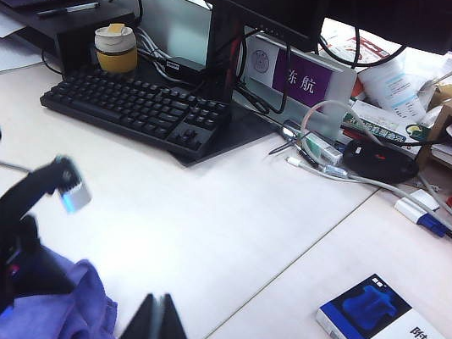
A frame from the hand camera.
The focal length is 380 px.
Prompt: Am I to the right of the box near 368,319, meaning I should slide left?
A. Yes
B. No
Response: B.

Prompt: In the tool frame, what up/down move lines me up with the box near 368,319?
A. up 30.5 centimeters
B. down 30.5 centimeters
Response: B.

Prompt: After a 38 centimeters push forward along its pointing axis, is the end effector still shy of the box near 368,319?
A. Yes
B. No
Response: B.

